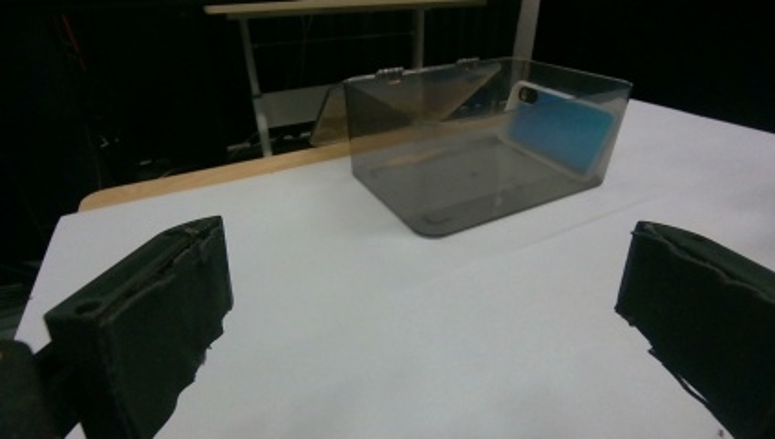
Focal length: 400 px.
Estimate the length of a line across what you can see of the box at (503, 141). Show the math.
Real span: about 25.8 cm
Opposite edges: (351, 160), (617, 128)
Span in the image = sqrt((617 - 351)^2 + (160 - 128)^2) = 268 px
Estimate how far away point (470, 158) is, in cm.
30.3
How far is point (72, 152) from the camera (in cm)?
114.3
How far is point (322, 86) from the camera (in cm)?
178.9
